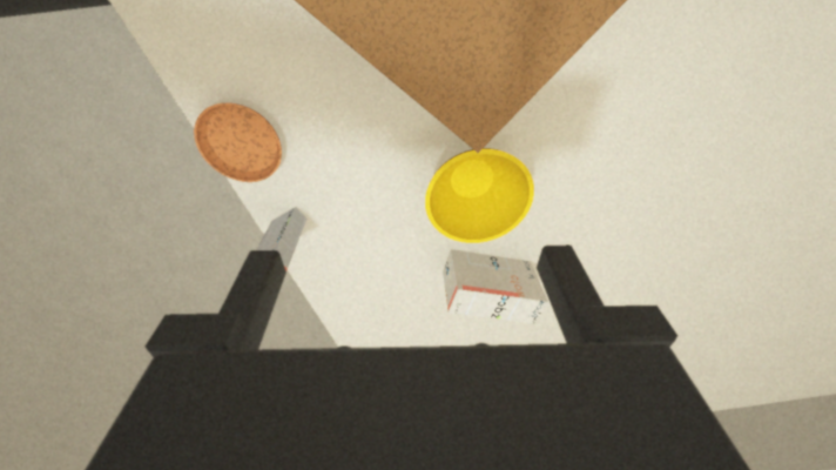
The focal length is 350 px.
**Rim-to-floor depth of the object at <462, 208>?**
36 millimeters

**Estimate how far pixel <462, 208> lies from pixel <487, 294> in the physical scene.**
85 millimeters

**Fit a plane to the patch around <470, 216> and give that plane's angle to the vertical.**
34°

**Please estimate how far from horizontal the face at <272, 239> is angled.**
90°

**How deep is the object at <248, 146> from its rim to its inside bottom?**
9 millimeters

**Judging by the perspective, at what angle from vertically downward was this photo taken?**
37°

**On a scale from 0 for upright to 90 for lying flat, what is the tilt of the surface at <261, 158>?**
90°

